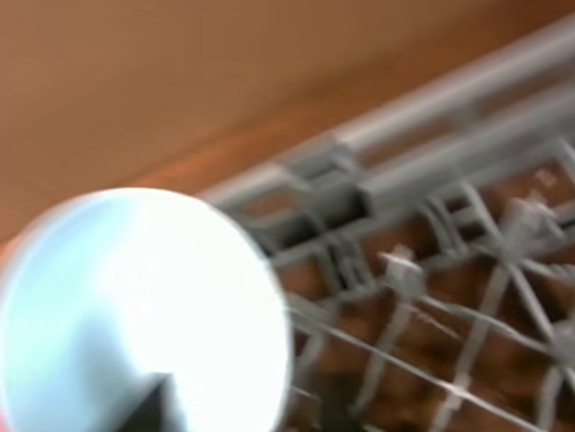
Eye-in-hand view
For this image, determine the depth of the surface at (480, 343).
(A) 6 inches
(B) 10 inches
Answer: B
From this vantage point, how far off is the surface at (318, 12)?
(A) 6 inches
(B) 11 inches
(C) 19 inches
(D) 3 inches
Answer: B
how far away is the surface at (376, 284) from the camera in this shot
(A) 11 inches
(B) 21 inches
Answer: A
Estimate how far from the lens the surface at (0, 20) is.
(A) 14 inches
(B) 5 inches
(C) 8 inches
Answer: C
How far into the scene is the surface at (428, 58), counting from the camera?
(A) 12 inches
(B) 55 inches
(C) 26 inches
(D) 6 inches
Answer: A
Estimate the real-world distance between the surface at (318, 12) and the surface at (443, 29).
(A) 4 inches
(B) 6 inches
Answer: A
